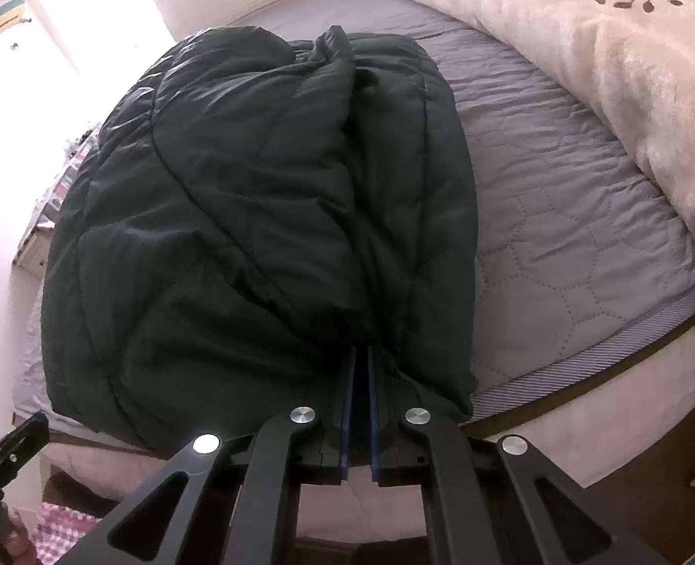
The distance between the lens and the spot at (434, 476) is 54 mm.
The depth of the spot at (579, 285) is 136 mm.
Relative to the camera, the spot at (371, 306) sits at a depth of 132 mm.
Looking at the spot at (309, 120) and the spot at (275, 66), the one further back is the spot at (275, 66).
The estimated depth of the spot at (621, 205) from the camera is 143 mm.
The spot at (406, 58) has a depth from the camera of 174 mm.
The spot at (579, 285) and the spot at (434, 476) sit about 143 mm from each other.
